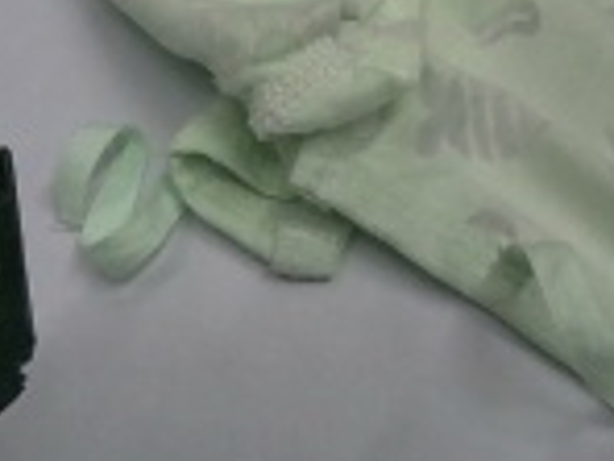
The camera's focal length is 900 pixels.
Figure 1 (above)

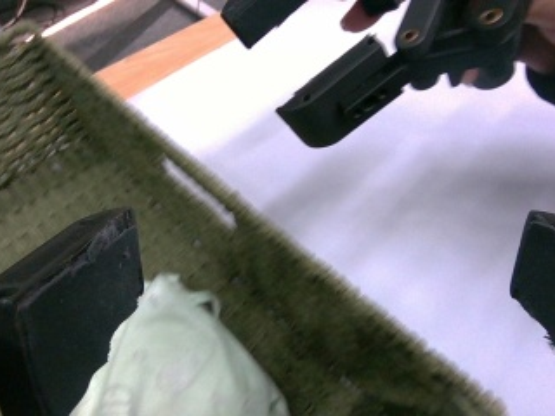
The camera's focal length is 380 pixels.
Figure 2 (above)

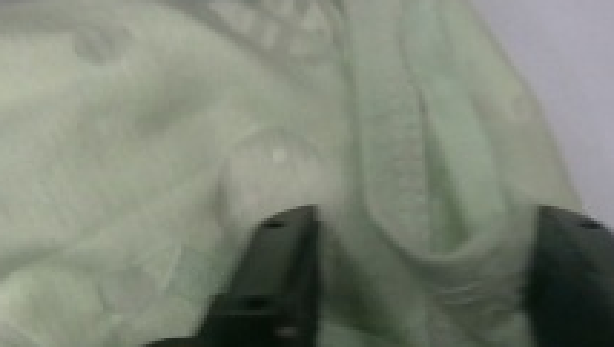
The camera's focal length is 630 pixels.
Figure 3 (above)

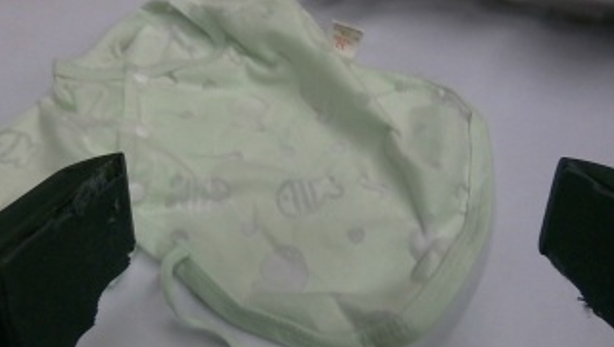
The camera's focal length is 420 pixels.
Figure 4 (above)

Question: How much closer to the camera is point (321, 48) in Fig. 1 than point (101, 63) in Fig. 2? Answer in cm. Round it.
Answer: 135 cm

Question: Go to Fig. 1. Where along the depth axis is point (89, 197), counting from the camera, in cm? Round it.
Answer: ~17 cm

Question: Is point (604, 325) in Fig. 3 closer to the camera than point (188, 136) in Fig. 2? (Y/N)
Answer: Y

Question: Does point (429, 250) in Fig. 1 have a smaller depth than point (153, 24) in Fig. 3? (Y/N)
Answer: N

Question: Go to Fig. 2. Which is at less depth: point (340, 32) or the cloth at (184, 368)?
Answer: the cloth at (184, 368)

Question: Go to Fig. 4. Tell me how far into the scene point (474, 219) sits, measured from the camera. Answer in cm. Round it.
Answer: ~21 cm

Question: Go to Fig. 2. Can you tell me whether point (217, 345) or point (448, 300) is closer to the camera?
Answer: point (217, 345)

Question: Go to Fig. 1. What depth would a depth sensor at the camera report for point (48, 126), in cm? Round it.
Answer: ~19 cm

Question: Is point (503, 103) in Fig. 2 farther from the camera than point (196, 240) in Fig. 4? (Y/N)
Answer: Y

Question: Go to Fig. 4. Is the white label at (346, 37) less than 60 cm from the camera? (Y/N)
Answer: Y

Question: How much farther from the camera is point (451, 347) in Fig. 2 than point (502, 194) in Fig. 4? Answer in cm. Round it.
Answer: 4 cm

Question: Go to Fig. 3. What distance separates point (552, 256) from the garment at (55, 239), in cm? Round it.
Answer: ~7 cm

